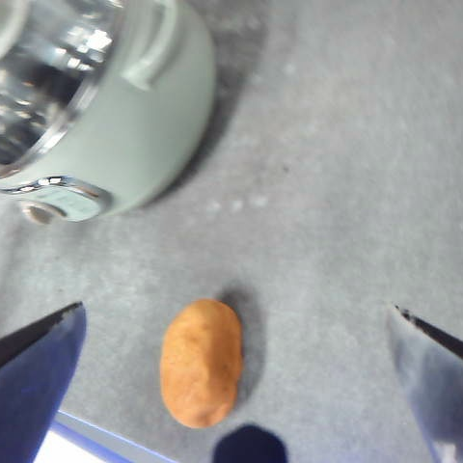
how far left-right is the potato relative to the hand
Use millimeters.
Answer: My estimate is 31 mm to the left.
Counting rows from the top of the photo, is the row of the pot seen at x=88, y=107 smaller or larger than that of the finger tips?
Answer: The row number is smaller for the pot seen at x=88, y=107.
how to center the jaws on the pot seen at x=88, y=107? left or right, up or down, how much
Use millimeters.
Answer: Go 117 mm to the left and 40 mm up.
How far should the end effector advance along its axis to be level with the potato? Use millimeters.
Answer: 143 mm or so.
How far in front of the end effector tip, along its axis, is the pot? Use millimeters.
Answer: 223 mm forward.
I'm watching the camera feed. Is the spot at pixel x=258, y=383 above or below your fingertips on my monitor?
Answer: In the picture, the spot at pixel x=258, y=383 is below the fingertips.
